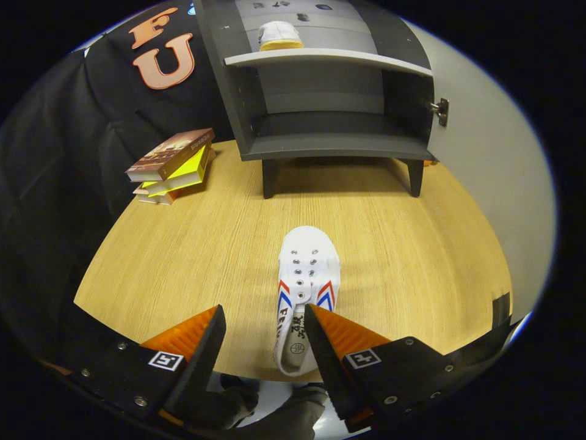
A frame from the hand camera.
the point at (171, 190) minus the wooden table at (187, 256) depth = 10 cm
camera-to-dark grey shoe cabinet at (322, 103) distance = 47 cm
range to the point at (348, 348) = 8 cm
distance the wooden table at (187, 256) to the point at (348, 348) = 32 cm
the point at (225, 137) camera distance = 67 cm
